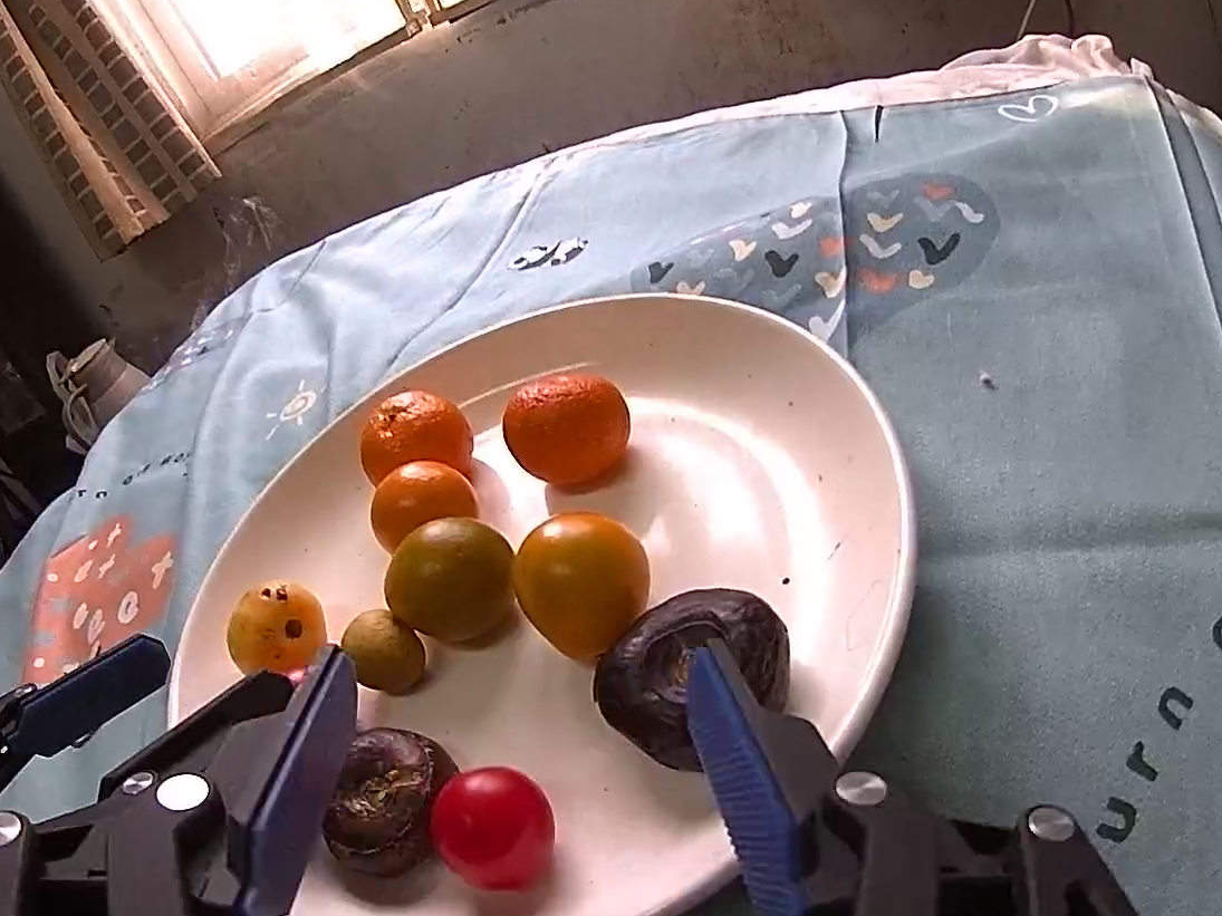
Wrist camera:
Which border of the frame, right or left, lies nearest the dark fruit near column 377, row 819?
Answer: left
In a swap of the dark fruit near column 377, row 819 and the orange fruit near column 564, row 422, is the dark fruit near column 377, row 819's trip across the image toward the left or right?
Answer: right
Would the orange fruit near column 564, row 422 need a longer hook than the red tomato near column 489, row 819 to pull it in to the camera?
Answer: yes
